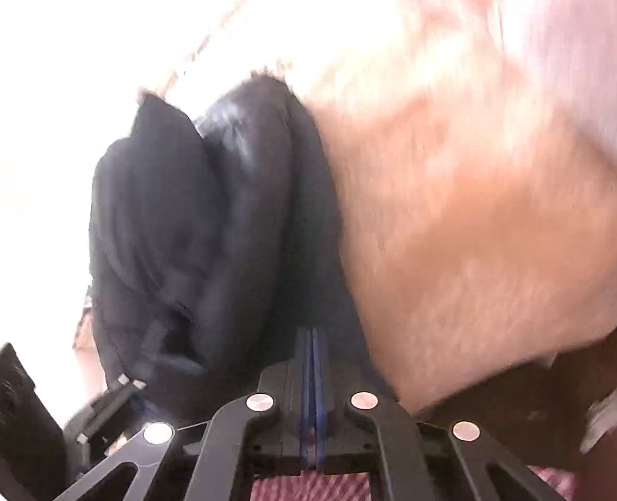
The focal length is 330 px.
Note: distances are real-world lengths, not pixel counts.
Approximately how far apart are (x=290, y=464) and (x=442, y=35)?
278mm

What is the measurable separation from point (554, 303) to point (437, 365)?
0.209 feet

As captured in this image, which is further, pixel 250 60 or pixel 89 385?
pixel 89 385

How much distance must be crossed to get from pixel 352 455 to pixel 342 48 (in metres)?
0.36

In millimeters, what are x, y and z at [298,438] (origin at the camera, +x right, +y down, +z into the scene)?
(-2, 46, 70)

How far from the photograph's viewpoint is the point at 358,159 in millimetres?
222

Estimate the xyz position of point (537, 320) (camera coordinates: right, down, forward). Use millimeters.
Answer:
(101, 30, 116)

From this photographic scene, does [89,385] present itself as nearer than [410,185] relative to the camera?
No

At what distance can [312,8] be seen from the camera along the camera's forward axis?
43.4 centimetres

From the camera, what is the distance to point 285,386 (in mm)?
88

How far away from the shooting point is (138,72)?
1.61m

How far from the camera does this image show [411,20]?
0.764 ft

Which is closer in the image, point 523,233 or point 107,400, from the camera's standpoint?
point 523,233

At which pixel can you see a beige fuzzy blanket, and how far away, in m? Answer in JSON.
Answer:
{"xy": [479, 240], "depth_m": 0.142}

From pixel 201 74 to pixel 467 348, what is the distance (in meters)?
1.14

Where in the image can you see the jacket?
(199,240)

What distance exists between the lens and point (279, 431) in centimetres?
7.3

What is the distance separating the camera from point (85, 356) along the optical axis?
1694 millimetres

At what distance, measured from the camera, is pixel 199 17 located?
142.4 cm
